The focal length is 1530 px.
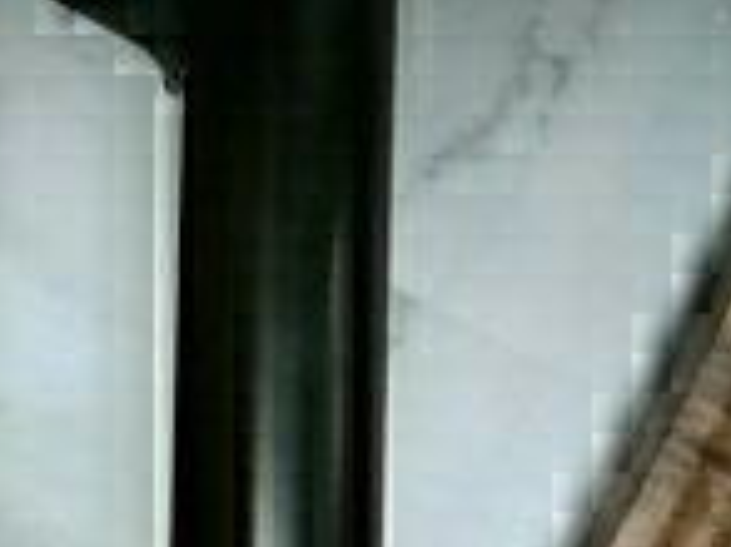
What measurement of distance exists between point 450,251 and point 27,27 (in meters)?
0.071

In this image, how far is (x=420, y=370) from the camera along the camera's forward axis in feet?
0.742

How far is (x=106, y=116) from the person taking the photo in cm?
22.9

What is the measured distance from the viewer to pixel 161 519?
222 millimetres

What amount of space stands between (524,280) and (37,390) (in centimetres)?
7.4

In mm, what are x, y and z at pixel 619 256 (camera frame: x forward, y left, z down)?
(230, -37, -2)

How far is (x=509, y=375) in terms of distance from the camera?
0.744 ft

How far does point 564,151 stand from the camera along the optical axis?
232mm

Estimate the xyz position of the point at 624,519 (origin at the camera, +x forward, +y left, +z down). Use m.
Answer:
(0.211, -0.035, 0.034)

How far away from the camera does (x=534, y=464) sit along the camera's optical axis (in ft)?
0.739

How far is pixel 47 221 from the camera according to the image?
0.744 feet

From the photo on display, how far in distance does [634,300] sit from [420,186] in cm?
3.6

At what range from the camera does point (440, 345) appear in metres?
0.227

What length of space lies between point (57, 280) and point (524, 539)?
7.9 cm

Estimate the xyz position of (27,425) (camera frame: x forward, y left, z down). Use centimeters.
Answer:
(22.3, 5.0, 2.2)

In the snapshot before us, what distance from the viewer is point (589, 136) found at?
23.2 centimetres

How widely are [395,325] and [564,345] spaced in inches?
0.98

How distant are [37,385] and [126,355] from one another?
0.55 inches
